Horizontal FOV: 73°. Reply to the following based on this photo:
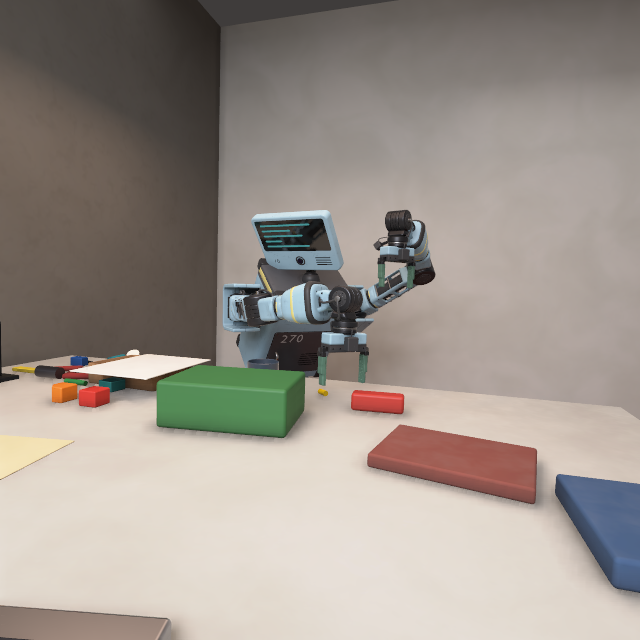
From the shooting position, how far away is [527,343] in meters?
2.396

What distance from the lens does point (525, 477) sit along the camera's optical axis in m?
0.665

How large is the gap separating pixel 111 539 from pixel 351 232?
7.551ft

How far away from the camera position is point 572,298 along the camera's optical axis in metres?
2.319

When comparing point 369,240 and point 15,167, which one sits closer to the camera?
point 15,167

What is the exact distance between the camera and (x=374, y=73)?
8.304ft

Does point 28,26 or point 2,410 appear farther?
point 28,26

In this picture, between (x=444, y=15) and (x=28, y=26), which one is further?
(x=444, y=15)

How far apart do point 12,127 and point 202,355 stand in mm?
1586

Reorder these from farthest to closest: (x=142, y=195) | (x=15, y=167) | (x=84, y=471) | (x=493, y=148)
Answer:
(x=493, y=148) → (x=142, y=195) → (x=15, y=167) → (x=84, y=471)

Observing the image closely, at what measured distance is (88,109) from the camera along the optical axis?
1819 millimetres

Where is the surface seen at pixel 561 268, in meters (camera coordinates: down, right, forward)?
(-0.276, 1.293, 2.325)

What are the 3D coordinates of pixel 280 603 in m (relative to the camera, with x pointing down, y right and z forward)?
(0.274, -0.038, 0.420)

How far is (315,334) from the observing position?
1739mm

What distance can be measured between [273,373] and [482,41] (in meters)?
2.341

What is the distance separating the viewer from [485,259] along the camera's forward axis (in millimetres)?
2428

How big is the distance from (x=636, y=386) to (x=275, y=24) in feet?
9.612

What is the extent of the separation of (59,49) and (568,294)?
8.485ft

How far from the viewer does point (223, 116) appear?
2.817 meters

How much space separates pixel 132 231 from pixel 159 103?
71.1 centimetres

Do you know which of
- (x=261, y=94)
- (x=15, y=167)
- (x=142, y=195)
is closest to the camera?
(x=15, y=167)

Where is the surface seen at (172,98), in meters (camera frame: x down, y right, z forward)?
(-1.199, -0.798, 2.350)

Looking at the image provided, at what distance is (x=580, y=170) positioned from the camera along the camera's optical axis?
89.35 inches
